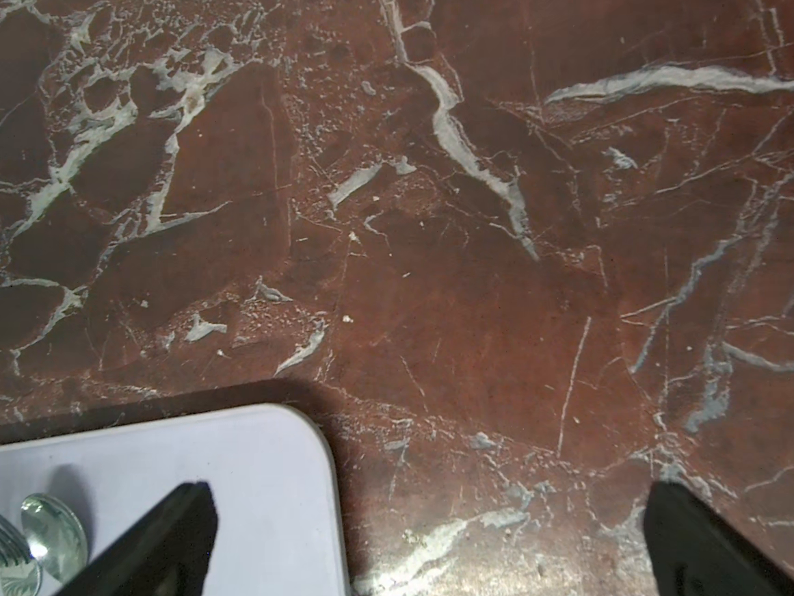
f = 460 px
Query: sideways offset the spoon @ (50, 525) vs gripper
Result: left: 7.7 inches
Query: What is the projected distance from the fingertips to the spoon @ (50, 525) along the approach direction?
Result: 3.5 inches
